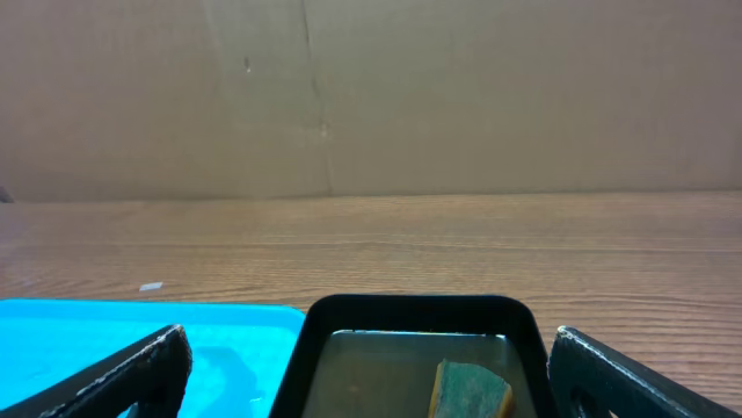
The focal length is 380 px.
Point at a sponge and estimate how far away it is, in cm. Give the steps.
Pixel: (472, 394)
Edges: (434, 388), (510, 388)
Apparent size = 510 − 434 = 76 px
Physical size ≈ 5.1 cm
Depth = focal length × physical size / apparent size = 380 × 5.1 / 76 = 25.5 cm
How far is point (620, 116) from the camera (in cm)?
53.5
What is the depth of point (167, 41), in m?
0.574
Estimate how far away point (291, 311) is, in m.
0.365
